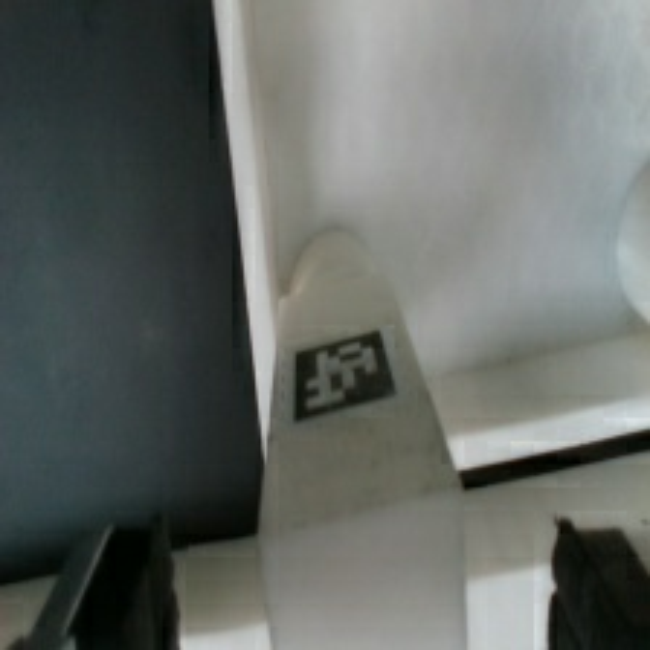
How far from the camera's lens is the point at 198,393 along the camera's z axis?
0.537ft

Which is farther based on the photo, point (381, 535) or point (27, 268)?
point (27, 268)

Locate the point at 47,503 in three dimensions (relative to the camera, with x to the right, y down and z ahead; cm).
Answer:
(-10.4, 3.8, 16.9)

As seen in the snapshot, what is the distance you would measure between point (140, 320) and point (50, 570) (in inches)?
2.74

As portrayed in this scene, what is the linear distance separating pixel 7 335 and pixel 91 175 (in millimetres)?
45

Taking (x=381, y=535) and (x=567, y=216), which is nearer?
(x=381, y=535)

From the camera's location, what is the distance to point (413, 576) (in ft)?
0.23

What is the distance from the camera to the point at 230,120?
117mm

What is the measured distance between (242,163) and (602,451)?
0.15m

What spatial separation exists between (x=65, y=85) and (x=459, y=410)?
0.14 meters

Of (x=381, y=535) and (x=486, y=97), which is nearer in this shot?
(x=381, y=535)

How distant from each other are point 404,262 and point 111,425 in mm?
109

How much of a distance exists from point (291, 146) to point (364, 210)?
2.6 centimetres

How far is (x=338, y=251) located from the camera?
0.483 ft

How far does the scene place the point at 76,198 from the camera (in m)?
0.15

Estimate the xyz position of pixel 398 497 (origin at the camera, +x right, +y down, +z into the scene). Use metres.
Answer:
(0.010, 0.015, 0.068)

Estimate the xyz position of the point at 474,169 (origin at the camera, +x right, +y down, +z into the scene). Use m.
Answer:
(0.048, -0.028, 0.151)

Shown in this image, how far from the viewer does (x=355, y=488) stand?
0.07 meters

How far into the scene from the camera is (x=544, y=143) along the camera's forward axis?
15.0 centimetres

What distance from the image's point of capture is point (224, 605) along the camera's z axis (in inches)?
6.29

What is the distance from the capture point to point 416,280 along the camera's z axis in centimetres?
15.7
